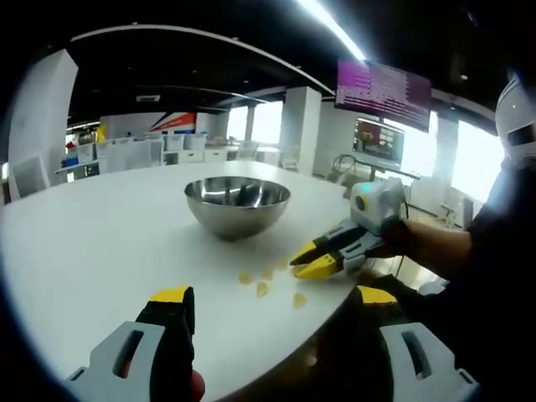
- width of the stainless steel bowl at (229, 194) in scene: 15 cm
